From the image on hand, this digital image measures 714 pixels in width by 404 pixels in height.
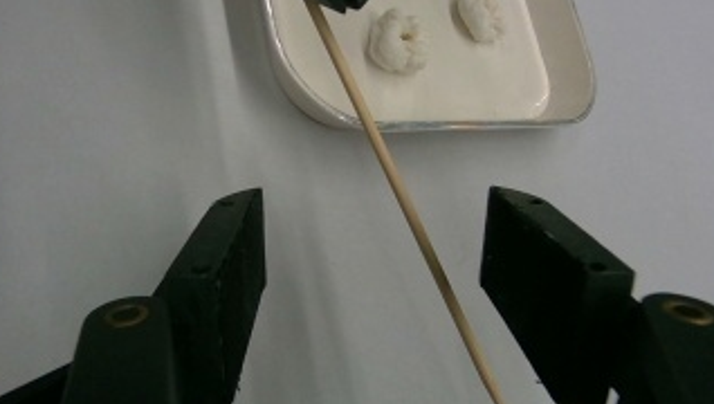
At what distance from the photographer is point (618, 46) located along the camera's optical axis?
0.269 meters

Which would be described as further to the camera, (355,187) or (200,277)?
(355,187)

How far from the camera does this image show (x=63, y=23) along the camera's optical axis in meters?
0.120

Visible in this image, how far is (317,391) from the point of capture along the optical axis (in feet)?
0.436

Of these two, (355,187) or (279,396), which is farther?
(355,187)

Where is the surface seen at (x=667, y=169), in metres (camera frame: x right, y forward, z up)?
(0.164, 0.265, 0.017)

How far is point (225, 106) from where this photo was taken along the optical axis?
0.453 feet

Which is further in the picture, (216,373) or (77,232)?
(77,232)

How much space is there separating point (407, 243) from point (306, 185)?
0.130ft

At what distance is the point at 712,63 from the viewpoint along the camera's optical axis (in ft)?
1.088

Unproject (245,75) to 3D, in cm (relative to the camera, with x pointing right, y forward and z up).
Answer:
(-3.3, 14.4, 3.8)

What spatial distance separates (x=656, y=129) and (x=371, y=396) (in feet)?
0.733

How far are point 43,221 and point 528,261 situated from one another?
0.103 metres

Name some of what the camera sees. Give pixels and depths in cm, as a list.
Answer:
- tray (566, 68): 21.7 cm

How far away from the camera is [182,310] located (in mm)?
62

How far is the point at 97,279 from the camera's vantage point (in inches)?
4.35

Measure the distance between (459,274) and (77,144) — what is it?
0.404 feet

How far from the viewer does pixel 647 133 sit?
10.33 inches
